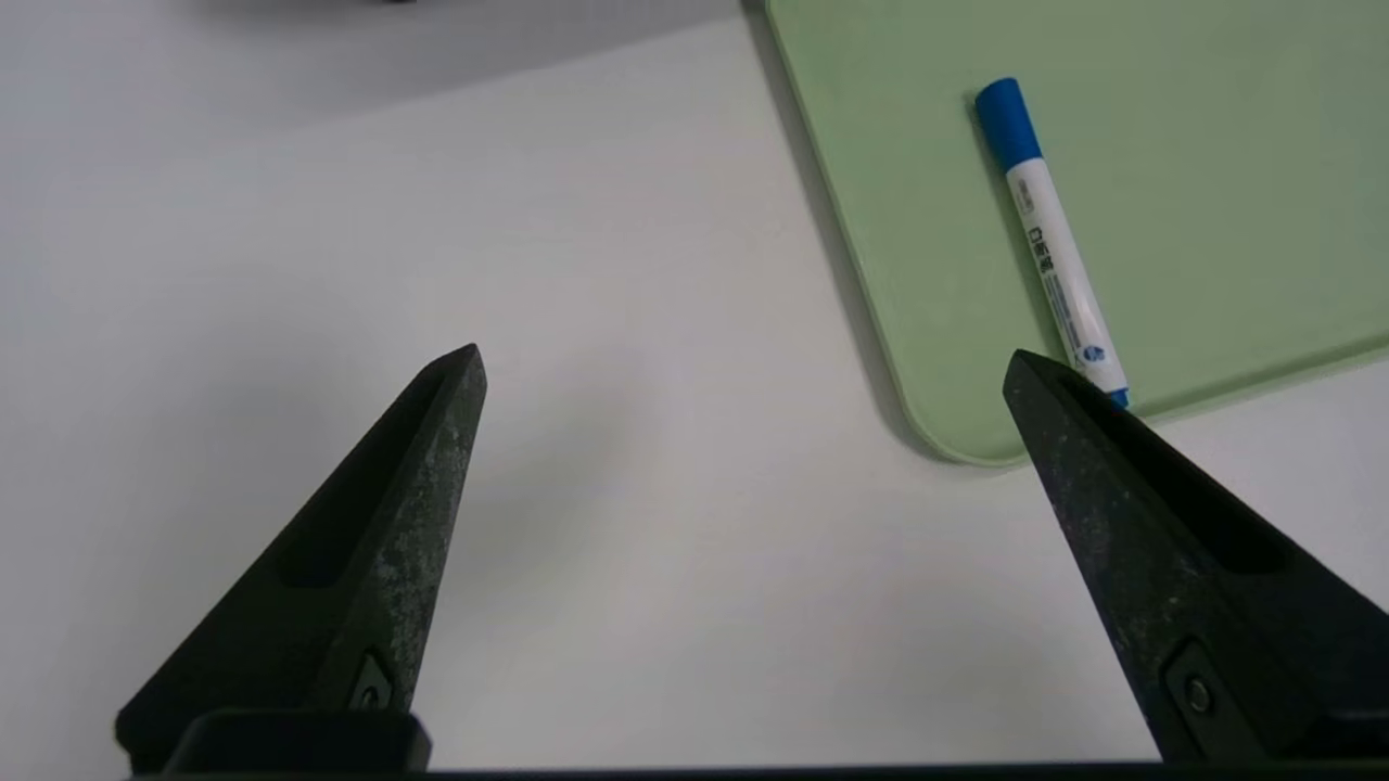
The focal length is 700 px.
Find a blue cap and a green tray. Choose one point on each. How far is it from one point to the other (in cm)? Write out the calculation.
Blue cap: at (1001, 106), depth ~ 29.1 cm
Green tray: at (1208, 101), depth ~ 30.7 cm
Offset in the image plane ~ 10.0 cm
Depth offset = 30.7 - 29.1 = 1.6 cm
Distance = sqrt(offset in the image plane**2 + depth offset**2) = sqrt(10.0**2 + 1.6**2) = 10.1 cm
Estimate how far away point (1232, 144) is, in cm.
30.3
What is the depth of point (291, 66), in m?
0.318
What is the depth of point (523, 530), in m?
0.277
